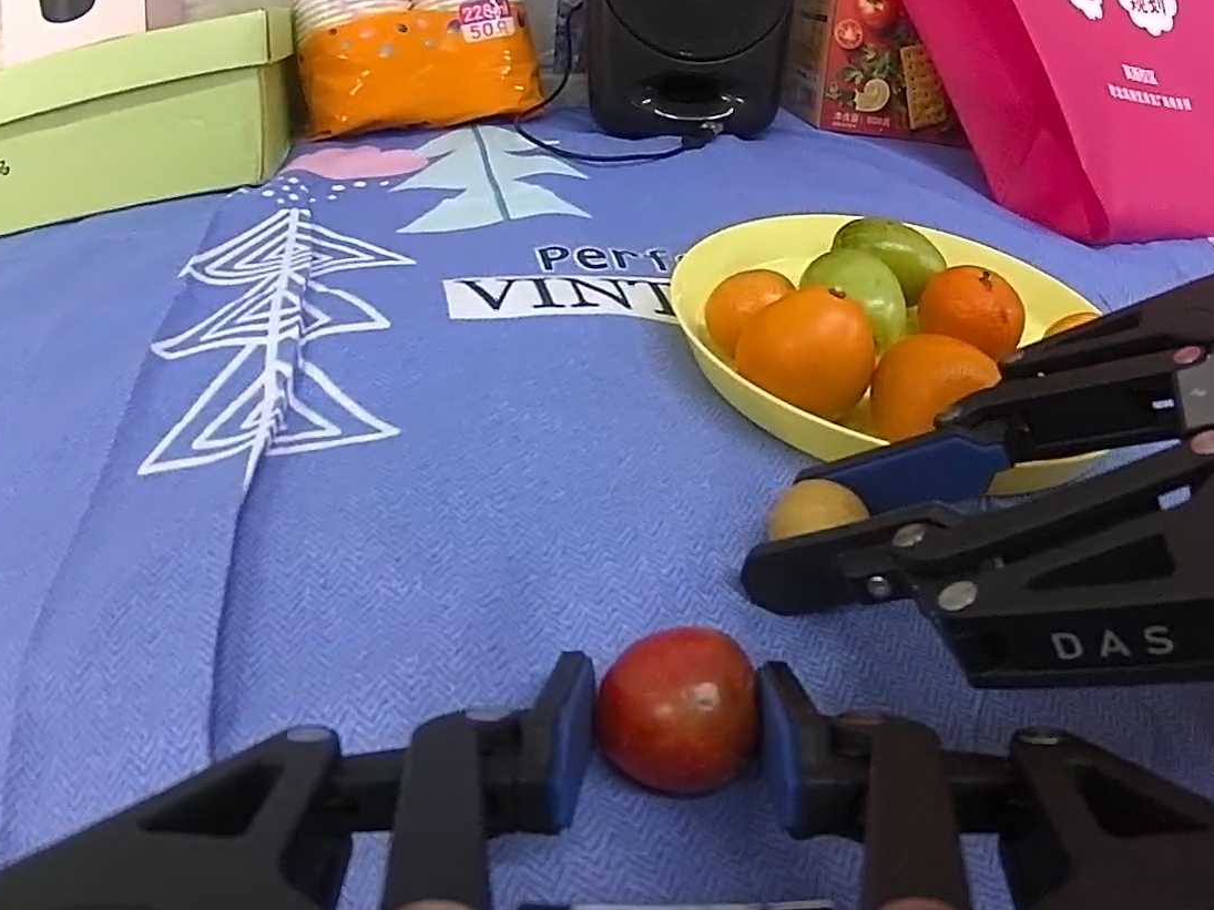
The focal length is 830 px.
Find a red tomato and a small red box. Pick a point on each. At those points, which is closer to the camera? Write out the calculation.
Red tomato: pixel (675, 717), depth ~ 13.8 cm
Small red box: pixel (860, 67), depth ~ 49.3 cm
Comparison: 13.8 < 49.3
Closer: red tomato
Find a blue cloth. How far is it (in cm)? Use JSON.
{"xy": [157, 487], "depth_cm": 19.6}
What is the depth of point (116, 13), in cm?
32.6
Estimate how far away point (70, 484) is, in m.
0.194
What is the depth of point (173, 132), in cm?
34.2
